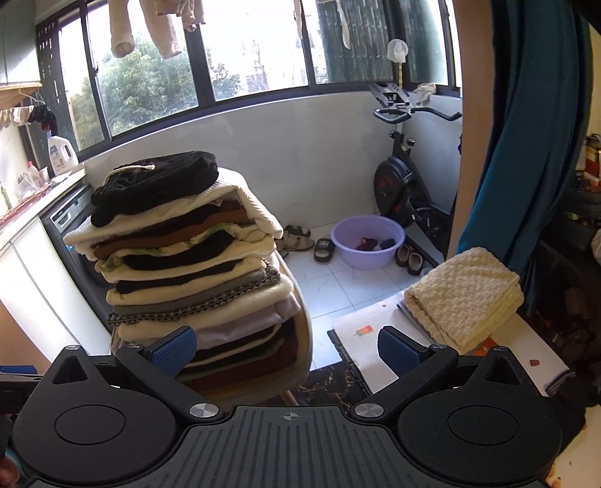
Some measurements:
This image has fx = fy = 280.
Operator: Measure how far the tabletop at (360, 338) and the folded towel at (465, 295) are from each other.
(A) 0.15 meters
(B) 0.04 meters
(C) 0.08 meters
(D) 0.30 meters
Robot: (D) 0.30 meters
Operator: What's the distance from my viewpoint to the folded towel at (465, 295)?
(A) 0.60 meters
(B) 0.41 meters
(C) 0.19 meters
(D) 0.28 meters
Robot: (A) 0.60 meters
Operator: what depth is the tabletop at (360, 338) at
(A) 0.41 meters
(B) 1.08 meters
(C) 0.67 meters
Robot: (C) 0.67 meters
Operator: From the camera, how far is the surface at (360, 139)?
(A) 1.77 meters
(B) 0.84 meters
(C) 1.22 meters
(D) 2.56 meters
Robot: (A) 1.77 meters
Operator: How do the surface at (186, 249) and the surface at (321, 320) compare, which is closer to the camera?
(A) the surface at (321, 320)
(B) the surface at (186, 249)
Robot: (B) the surface at (186, 249)
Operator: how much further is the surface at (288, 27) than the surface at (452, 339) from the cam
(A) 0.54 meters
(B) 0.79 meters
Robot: (B) 0.79 meters
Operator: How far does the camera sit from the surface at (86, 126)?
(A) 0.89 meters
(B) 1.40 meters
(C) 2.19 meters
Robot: (B) 1.40 meters
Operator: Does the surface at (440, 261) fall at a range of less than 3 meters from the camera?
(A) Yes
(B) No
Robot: (A) Yes
